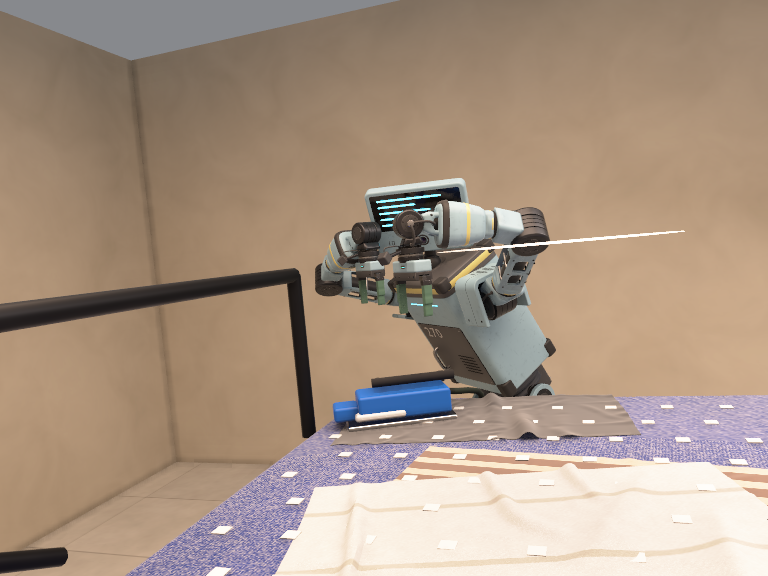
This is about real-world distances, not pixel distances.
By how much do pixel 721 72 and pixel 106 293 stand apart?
9.817 feet

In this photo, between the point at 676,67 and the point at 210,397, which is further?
the point at 210,397

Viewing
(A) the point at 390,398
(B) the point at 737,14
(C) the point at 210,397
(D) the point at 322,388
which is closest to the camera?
(A) the point at 390,398

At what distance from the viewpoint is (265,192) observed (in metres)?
3.664

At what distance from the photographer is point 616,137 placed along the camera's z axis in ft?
9.986

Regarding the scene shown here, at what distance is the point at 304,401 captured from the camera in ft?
4.897

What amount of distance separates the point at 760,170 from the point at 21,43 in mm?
3675

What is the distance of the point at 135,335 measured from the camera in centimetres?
374.9

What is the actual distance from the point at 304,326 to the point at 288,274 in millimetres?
142

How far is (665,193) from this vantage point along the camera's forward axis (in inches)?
118.01

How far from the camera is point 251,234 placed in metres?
3.717

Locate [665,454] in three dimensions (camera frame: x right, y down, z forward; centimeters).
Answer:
(50.5, 29.9, 110.0)

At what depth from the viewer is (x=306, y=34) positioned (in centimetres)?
349.9

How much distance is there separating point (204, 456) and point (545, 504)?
3421 mm

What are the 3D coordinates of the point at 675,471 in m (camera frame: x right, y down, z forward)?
(0.483, 0.304, 1.015)

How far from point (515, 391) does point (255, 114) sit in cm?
246.7

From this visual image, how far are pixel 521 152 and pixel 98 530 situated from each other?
2.876m

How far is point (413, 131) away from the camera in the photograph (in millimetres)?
3356

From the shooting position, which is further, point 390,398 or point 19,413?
point 19,413

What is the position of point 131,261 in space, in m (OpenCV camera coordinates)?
(-1.549, -0.163, 3.759)

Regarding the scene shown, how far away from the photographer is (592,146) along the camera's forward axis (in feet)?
10.110

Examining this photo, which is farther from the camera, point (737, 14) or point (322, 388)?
point (322, 388)

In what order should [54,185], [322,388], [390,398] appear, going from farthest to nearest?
[322,388]
[54,185]
[390,398]
